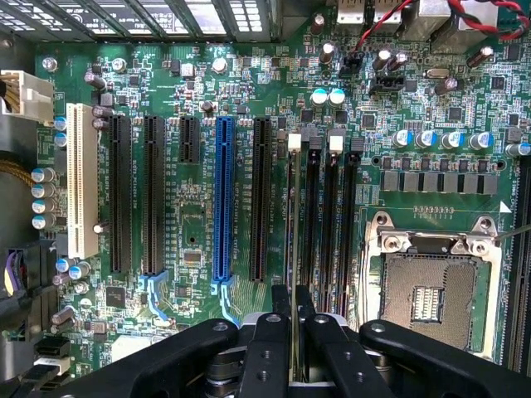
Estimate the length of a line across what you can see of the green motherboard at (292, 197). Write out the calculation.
Actual size ≈ 23.7 cm
Edge pixels: (99, 204), (518, 190)
Size in pixels = √((518 - 99)² + (204 - 190)²) = 419 px
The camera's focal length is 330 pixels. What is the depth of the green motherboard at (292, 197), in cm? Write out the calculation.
Distance = focal length · actual size / size in pixels = 330 · 23.7 / 419 = 18.7 cm
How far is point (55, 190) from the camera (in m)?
0.19
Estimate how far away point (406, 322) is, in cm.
18.4
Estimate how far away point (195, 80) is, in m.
0.18
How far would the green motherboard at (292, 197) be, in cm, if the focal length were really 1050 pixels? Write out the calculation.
Distance = focal length · actual size / size in pixels = 1050 · 23.7 / 419 = 59.4 cm
